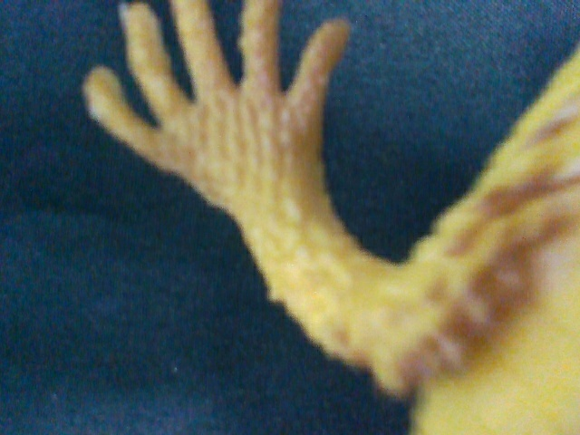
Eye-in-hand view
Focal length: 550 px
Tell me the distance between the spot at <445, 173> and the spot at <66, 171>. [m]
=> around 0.066 m
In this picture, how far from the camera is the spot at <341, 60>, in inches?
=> around 3.8 in
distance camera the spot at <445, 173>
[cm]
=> around 9.6 cm
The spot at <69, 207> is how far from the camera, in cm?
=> around 9.8 cm
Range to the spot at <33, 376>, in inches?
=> around 3.9 in
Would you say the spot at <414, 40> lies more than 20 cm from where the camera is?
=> nope
